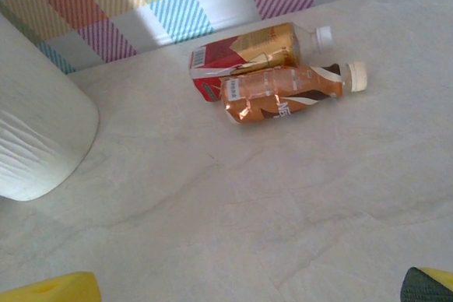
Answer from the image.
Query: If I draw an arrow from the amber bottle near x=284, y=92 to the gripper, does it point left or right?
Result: left
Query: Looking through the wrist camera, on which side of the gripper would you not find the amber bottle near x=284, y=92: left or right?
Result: left
